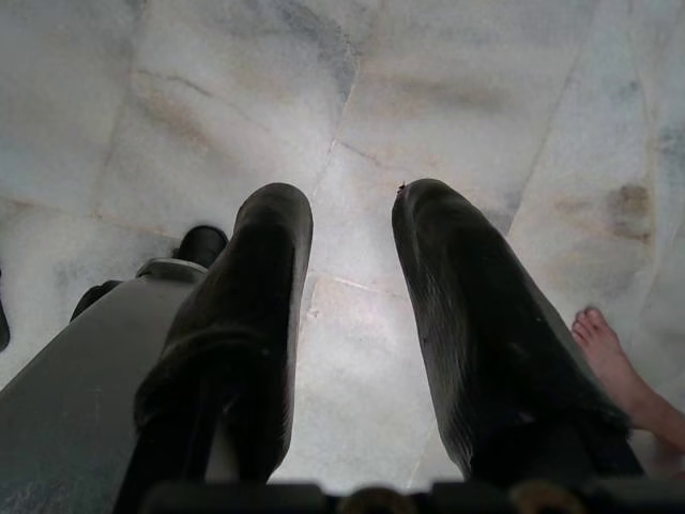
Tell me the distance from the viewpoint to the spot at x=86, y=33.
about 0.547 m
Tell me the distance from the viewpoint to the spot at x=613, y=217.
about 0.733 m
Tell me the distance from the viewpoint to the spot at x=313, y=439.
about 0.681 m
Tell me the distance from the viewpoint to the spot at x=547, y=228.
about 0.712 m
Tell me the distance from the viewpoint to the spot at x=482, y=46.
about 0.646 m
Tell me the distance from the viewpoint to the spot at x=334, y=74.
about 0.611 m
